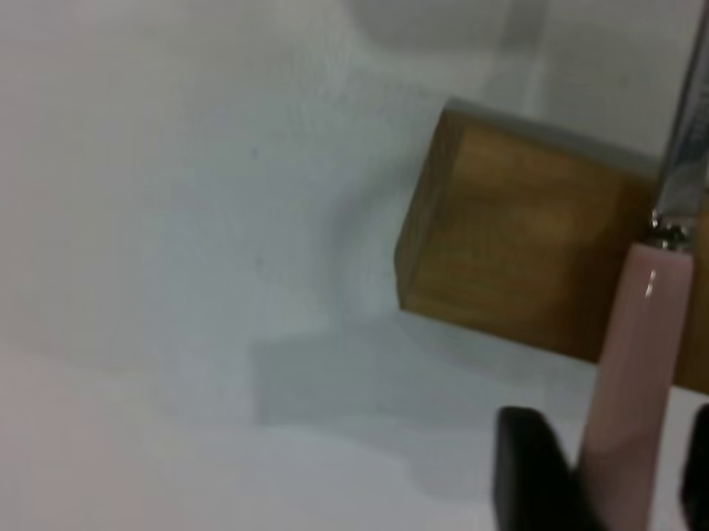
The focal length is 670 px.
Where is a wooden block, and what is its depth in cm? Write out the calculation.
Pixel: (520, 254)
Opposite edges: (488, 332), (551, 147)
Size in pixels = √((551 - 488)² + (332 - 147)²) = 195 px
True size ≈ 3.1 cm
Depth = focal length × true size / size in pixels = 670 × 3.1 / 195 = 10.7 cm
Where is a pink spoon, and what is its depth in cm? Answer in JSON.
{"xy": [636, 365], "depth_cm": 9.3}
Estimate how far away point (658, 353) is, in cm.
9.3
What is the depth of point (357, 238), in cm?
14.2
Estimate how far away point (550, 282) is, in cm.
10.3
